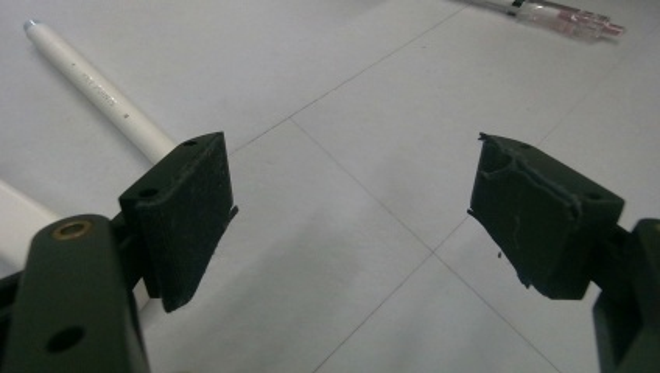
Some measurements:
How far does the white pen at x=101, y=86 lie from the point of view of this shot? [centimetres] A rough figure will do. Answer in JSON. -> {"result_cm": 16}
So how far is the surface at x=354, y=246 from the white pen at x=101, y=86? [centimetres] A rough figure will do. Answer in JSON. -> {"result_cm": 14}
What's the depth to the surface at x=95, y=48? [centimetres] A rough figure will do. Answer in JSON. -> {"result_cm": 19}
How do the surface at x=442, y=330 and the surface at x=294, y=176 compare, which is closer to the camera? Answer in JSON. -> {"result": "surface at x=442, y=330"}
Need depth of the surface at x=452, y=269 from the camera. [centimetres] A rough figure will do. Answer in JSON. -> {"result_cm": 13}
